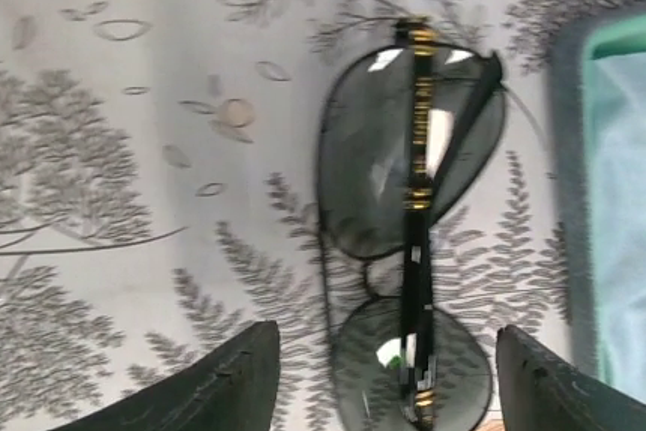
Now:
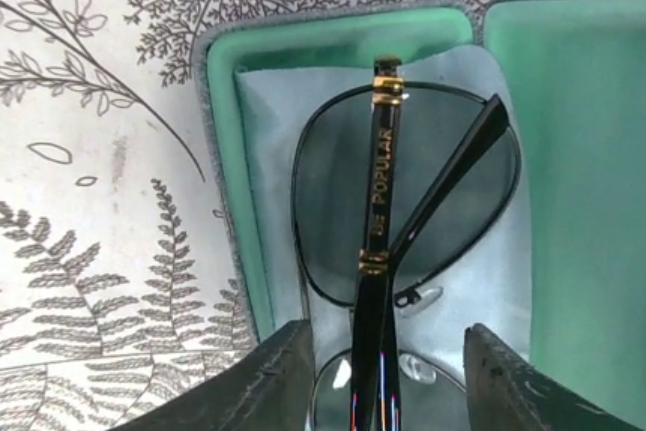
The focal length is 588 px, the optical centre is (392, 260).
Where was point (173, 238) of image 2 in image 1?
[518, 197]
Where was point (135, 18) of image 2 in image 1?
[509, 24]
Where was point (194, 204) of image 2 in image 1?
[535, 170]
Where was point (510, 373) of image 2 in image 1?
on the gripper
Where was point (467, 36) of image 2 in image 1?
out of view
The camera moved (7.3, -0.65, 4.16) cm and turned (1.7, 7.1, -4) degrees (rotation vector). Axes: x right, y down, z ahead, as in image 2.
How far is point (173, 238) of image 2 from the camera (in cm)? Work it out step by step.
Match in image 1: (518, 197)
Lens distortion: small
With the camera's turn undone = (518, 197) rotated by (-1.7, -7.1, 4) degrees = (447, 222)
Disparity in x = 447 - 173 = 274 px
Pixels from centre = 447 - 392 = 55 px
Depth = (focal length * move right - pixels from centre * move ahead) / disparity = (588 * 7.3 - 55 * 4.16) / 274 = (4292.4 - 228.8) / 274 = 4063.6 / 274 = 14.8 cm
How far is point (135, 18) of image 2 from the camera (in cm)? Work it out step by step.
Match in image 1: (509, 24)
Lens distortion: small
With the camera's turn undone = (509, 24) rotated by (-1.7, -7.1, 4) degrees = (449, 54)
Disparity in x = 449 - 135 = 314 px
Pixels from centre = 449 - 392 = 57 px
Depth = (focal length * move right - pixels from centre * move ahead) / disparity = (588 * 7.3 - 57 * 4.16) / 314 = (4292.4 - 237.12) / 314 = 4055.28 / 314 = 12.9 cm
